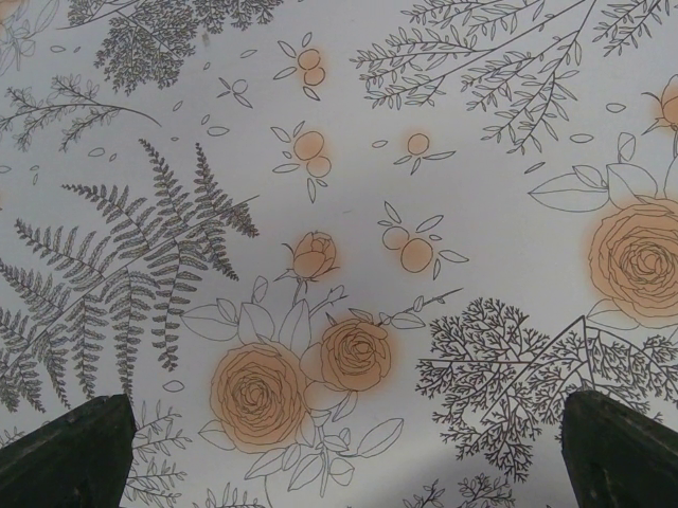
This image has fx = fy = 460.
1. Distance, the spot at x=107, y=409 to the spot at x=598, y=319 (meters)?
0.146 meters
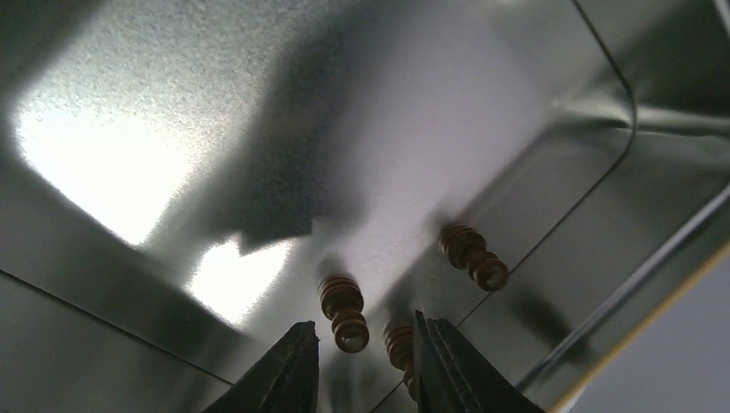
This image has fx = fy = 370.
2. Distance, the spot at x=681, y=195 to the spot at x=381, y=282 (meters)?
0.103 meters
